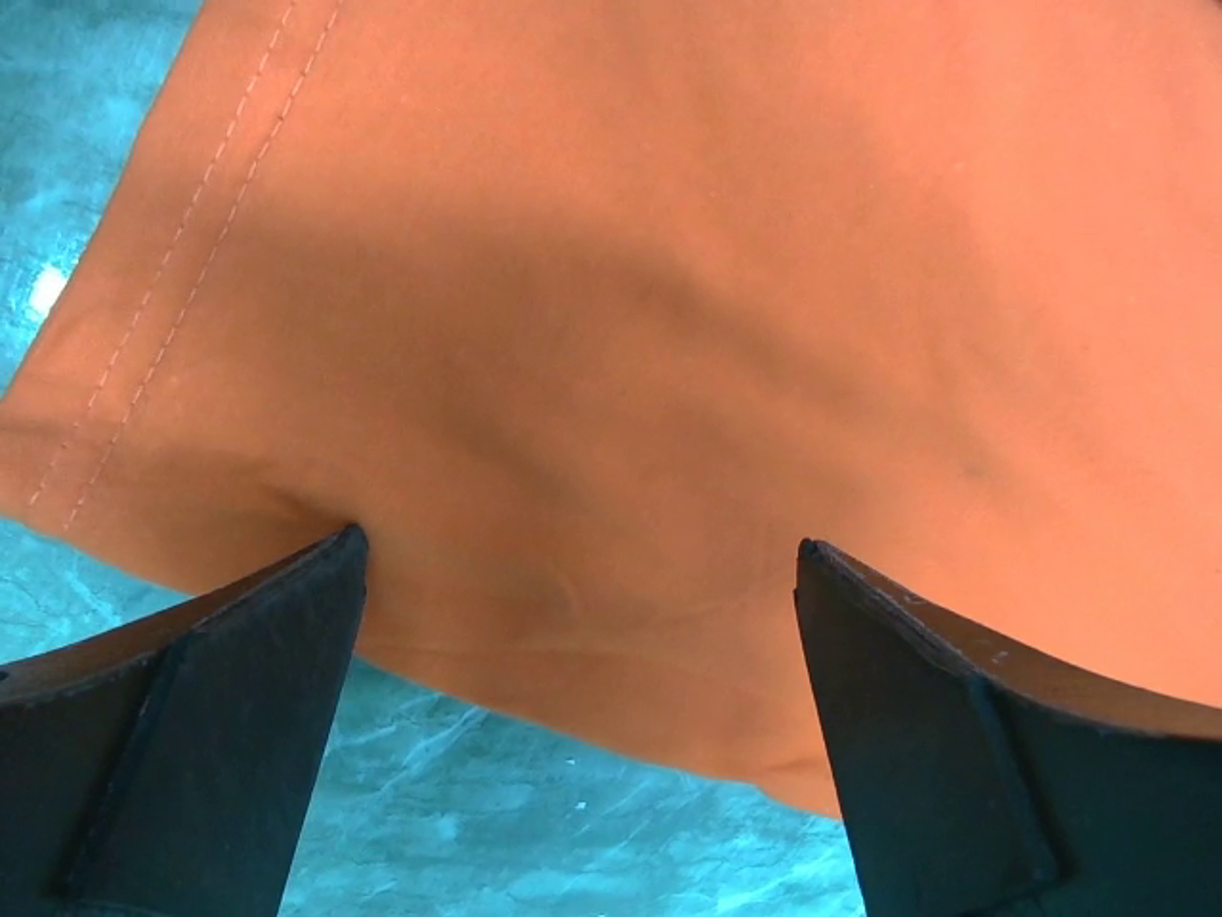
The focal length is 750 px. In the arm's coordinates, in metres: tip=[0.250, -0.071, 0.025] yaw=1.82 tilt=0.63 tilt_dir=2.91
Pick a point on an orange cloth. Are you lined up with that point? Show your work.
Orange cloth: at (600, 300)
Spot straight below the gripper: (558, 520)
Error right in the image ≈ 0.009 m
Error up in the image ≈ 0.048 m
Image right, in the arm's axes = (cos(yaw), sin(yaw)) = (cos(1.82), sin(1.82)) = (-0.247, 0.969)
Image up, in the arm's axes = (-sin(yaw), cos(yaw)) = (-0.969, -0.247)
Move = error right × image right + error up × image up = 0.009 × (-0.247, 0.969) + 0.048 × (-0.969, -0.247) = (-0.049, -0.003) m
Target = tip + move = (0.250, -0.071) + (-0.049, -0.003) = (0.201, -0.074) m
Distance to move = √((-0.049)² + (-0.003)²) = 0.049 m
Lined up (within 0.02 m)? 0.049 ≥ 0.02, so no
